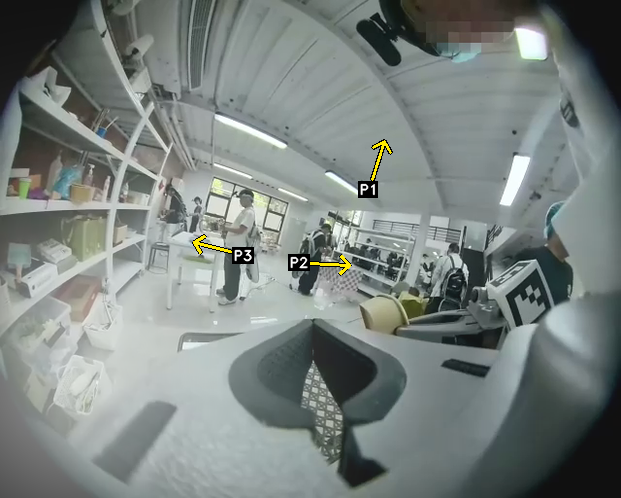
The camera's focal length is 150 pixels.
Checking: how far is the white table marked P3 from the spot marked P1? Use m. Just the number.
2.89
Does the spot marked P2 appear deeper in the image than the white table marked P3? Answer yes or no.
yes
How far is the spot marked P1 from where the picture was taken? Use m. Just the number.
1.82
